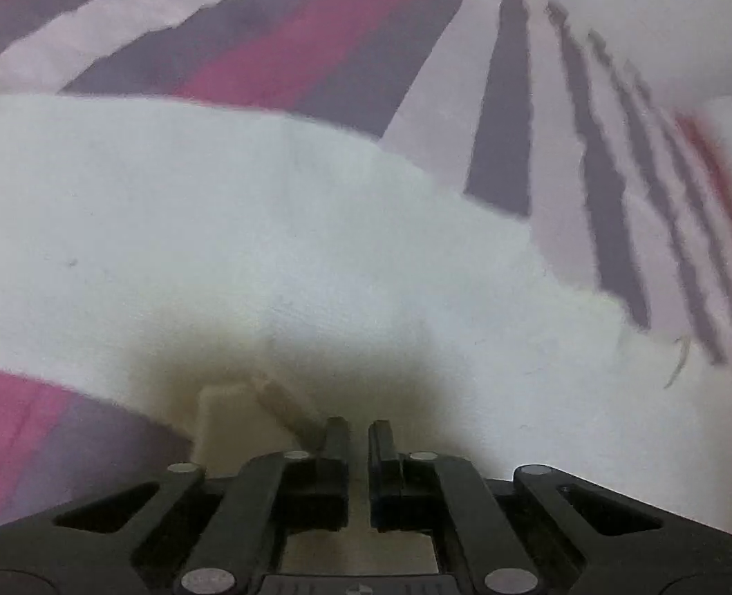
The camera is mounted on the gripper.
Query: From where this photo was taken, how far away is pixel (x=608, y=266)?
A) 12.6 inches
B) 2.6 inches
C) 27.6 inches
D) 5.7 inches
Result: A
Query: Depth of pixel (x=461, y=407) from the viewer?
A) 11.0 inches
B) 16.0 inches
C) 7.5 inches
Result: C
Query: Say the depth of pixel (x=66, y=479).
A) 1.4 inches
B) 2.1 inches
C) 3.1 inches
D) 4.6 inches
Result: D
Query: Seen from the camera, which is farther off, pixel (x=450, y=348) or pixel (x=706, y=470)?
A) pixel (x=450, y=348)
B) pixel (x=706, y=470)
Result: B
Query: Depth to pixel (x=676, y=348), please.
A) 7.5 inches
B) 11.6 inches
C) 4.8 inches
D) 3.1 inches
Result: B
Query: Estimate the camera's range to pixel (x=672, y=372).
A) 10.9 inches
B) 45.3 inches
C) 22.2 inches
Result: A
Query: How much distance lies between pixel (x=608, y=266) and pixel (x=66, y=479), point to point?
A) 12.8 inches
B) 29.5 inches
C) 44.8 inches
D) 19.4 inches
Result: A
